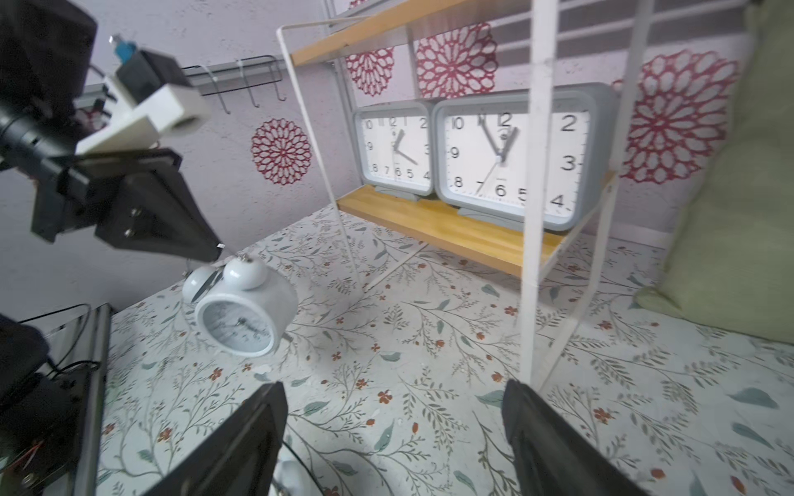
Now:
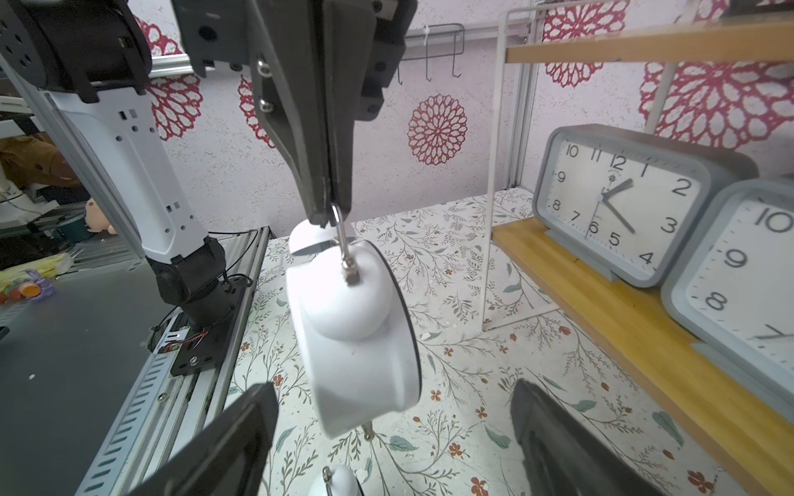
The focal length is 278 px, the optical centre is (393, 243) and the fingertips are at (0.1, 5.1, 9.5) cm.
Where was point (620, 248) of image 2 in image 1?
[414, 178]
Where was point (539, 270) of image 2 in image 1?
[377, 213]
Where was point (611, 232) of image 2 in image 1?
[406, 170]
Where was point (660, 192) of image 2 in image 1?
[416, 131]
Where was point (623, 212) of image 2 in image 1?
[407, 153]
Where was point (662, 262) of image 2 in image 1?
[431, 173]
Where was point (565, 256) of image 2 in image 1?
[390, 198]
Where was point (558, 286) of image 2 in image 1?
[390, 216]
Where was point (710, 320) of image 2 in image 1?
[460, 195]
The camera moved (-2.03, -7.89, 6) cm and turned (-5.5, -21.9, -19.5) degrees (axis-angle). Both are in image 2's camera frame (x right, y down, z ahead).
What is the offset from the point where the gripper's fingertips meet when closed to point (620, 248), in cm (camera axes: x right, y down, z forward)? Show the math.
In image 1: (414, 178)
Lens distortion: small, but non-square pixels can throw off triangulation
Depth by eye ≈ 24.7 cm
Right of the camera = (x - centre x) * depth / focal length = (620 - 393) * 24.7 / 278 = 20.2 cm
Down from the camera = (y - centre y) * depth / focal length = (248 - 243) * 24.7 / 278 = 0.4 cm
From the fingertips = (right, down, depth) - fingertips = (20.2, 0.4, 24.7) - (0.1, 5.1, 9.5) = (20.1, -4.7, 15.2) cm
Between the fingers? no
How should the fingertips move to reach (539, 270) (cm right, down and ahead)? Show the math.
In image 1: (377, 213)
Lens distortion: small
With the camera's turn undone = (377, 213) rotated by (5.5, 21.9, 19.5) degrees = (502, 198)
Parallax in y = 198 - 270 = -72 px
Pixels from centre = 198 - 243 = -45 px
Depth = (focal length * move down - pixels from centre * move ahead) / parallax = (278 * (-7.89) - (-45) * 6) / (-72) = (-2193.42 - (-270)) / (-72) = -1923.42 / (-72) = 26.7 cm
Right of the camera = (x - centre x) * depth / focal length = (539 - 393) * 26.7 / 278 = 14.0 cm
Down from the camera = (y - centre y) * depth / focal length = (270 - 243) * 26.7 / 278 = 2.6 cm
From the fingertips = (right, down, depth) - fingertips = (14.0, 2.6, 26.7) - (0.1, 5.1, 9.5) = (13.9, -2.5, 17.2) cm
Between the fingers? no
